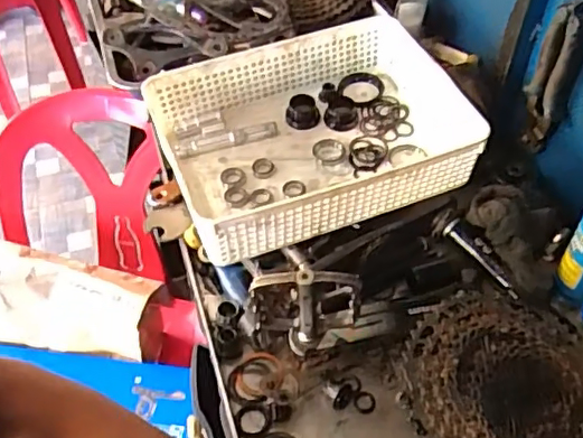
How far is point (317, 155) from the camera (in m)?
0.69
